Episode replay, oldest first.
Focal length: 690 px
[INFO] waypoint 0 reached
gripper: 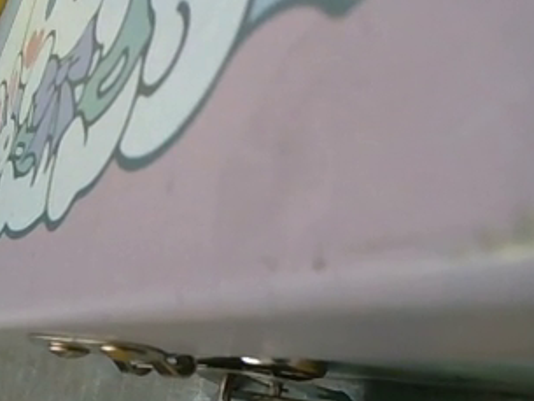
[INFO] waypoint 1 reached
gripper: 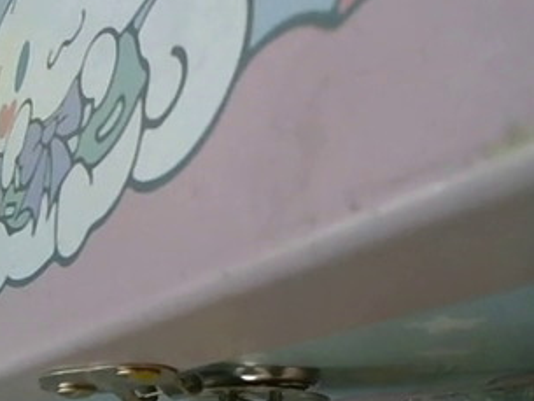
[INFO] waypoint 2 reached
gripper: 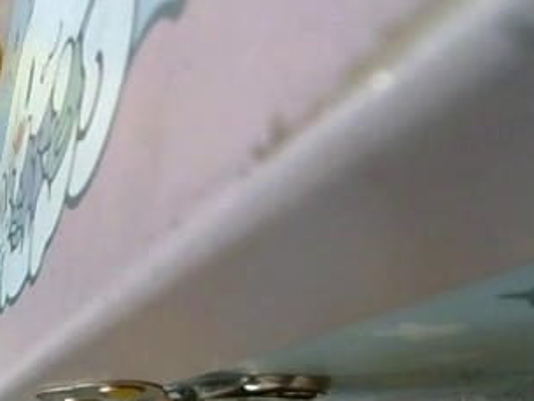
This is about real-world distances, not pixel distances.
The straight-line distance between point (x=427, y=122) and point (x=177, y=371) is two inches.
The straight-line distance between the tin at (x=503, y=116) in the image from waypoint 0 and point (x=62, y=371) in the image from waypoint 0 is eleven inches.
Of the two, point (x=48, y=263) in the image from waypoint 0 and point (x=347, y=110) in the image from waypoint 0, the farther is point (x=48, y=263) in the image from waypoint 0.
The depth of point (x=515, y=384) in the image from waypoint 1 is four inches.
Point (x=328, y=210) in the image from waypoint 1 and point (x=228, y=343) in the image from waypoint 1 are one inch apart.
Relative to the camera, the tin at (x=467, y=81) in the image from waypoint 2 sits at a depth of one inch.
